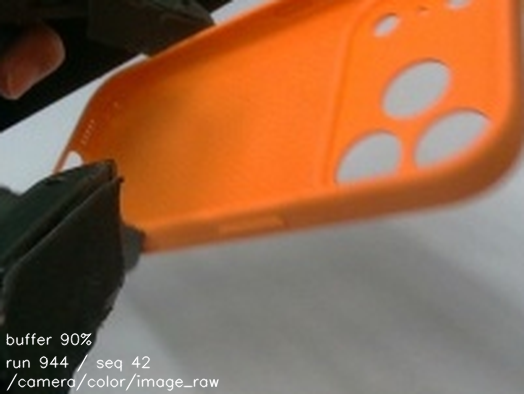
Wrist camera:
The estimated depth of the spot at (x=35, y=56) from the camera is 7.5 inches.
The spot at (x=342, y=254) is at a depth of 11.6 inches.
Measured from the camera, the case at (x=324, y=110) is 5.3 inches away.
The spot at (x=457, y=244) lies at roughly 10.9 inches from the camera.
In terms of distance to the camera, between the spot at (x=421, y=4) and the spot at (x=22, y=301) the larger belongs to the spot at (x=421, y=4).
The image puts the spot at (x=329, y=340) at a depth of 10.3 inches.
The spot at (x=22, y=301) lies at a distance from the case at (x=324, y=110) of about 3.4 inches.
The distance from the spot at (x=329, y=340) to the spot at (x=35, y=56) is 6.7 inches.
